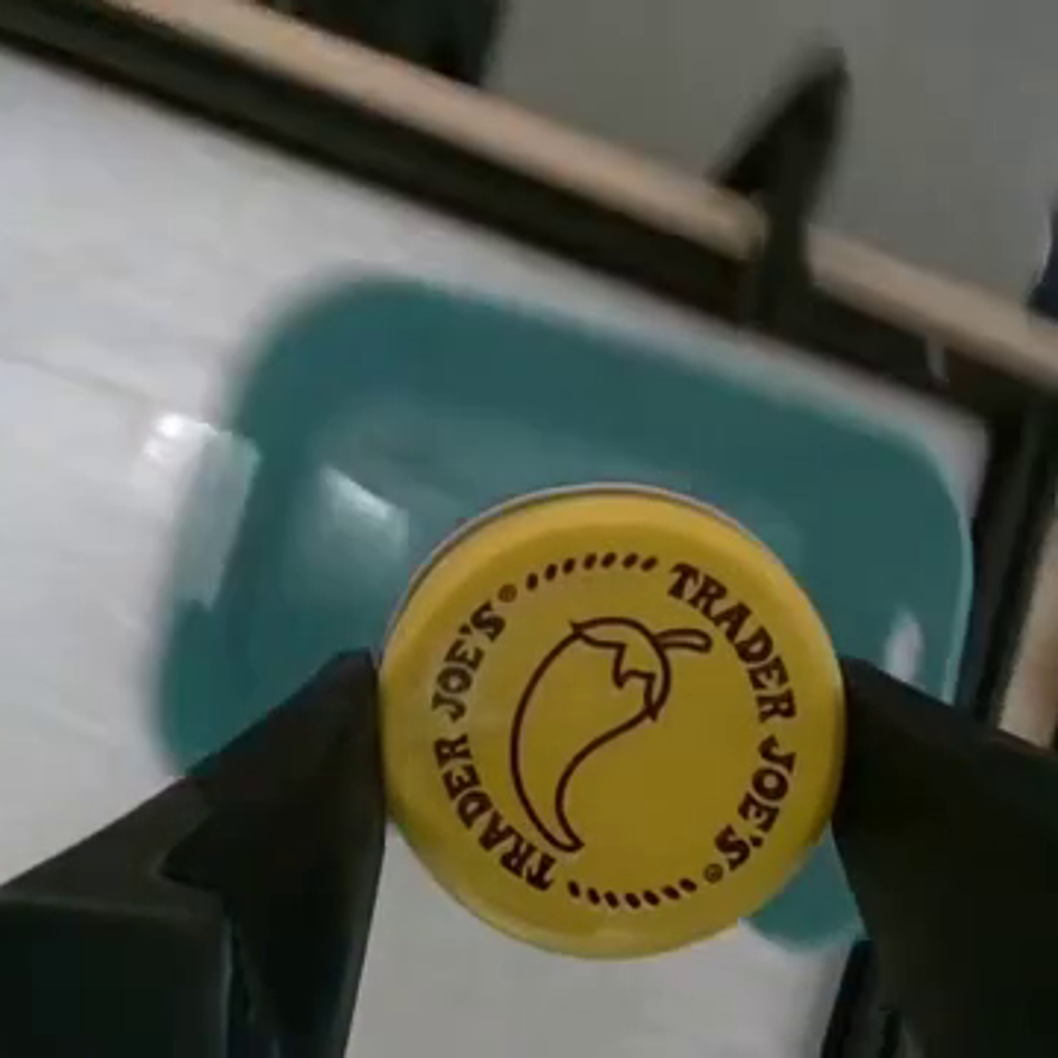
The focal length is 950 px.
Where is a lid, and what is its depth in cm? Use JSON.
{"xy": [412, 750], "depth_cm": 9.7}
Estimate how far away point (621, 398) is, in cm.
31.6
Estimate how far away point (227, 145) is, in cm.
31.7
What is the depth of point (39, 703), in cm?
29.3
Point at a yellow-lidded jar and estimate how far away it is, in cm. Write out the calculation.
Location: (612, 721)
Edge pixels: (611, 486), (611, 959)
Size in pixels = 959 - 486 = 473 px
Real size ≈ 4.9 cm
Depth = focal length · real size / size in pixels = 950 · 4.9 / 473 = 9.8 cm
